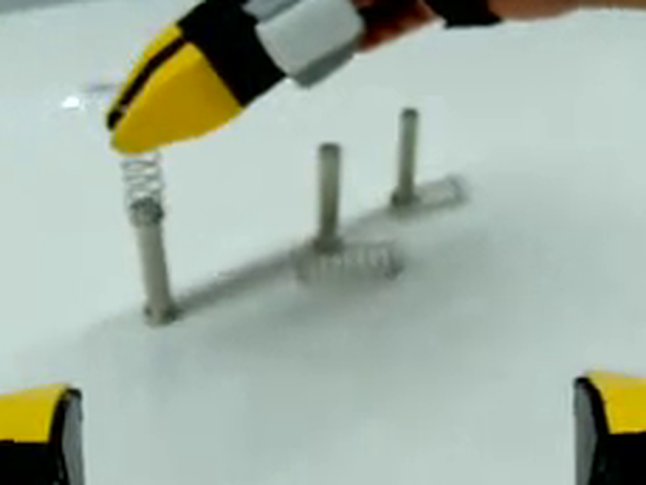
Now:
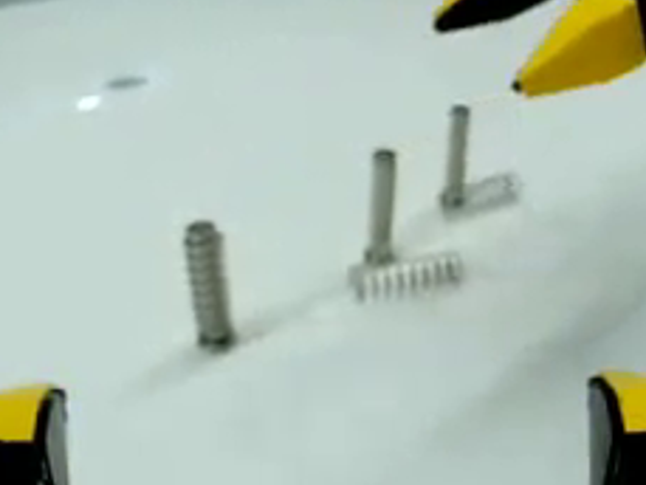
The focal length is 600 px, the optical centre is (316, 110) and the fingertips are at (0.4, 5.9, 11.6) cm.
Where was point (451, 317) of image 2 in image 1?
[389, 303]
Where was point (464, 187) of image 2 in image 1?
[414, 187]
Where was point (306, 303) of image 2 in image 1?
[248, 284]
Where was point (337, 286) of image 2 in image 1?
[281, 271]
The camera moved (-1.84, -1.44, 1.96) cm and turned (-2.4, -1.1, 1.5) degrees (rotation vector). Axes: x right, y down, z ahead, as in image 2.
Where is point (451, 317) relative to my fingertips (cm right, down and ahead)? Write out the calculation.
Match in image 1: (389, 303)
Lens distortion: too large to triangulate
Estimated depth ≈ 24.7 cm
Right of the camera ≈ 5.9 cm
Down from the camera ≈ 9.1 cm
From the fingertips = (right, down, depth) − fingertips = (5.9, 9.1, 24.7) − (0.4, 5.9, 11.6) = (5.5, 3.2, 13.1) cm
Would the fingertips close on that exact spot? no
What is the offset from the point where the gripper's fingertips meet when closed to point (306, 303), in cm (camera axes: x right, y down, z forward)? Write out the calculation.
Match in image 1: (248, 284)
Lens distortion: small
Corrected for the turn = (248, 284) rotated by (2.4, 1.1, -1.5) degrees = (265, 258)
Parallax in y = 258 − 303 = -45 px
Pixels from centre = 258 − 110 = 148 px
Depth = (focal length × move down − pixels from centre × move ahead) ÷ parallax = (600 × (-1.44) − 148 × 1.96) ÷ (-45) = (-864 − 290.08) ÷ (-45) = -1154.08 ÷ (-45) = 25.6 cm
Right of the camera ≈ -0.4 cm
Down from the camera ≈ 8.6 cm
From the fingertips = (right, down, depth) − fingertips = (-0.4, 8.6, 25.6) − (0.4, 5.9, 11.6) = (-0.8, 2.7, 14.0) cm
Would the fingertips close on that exact spot? no
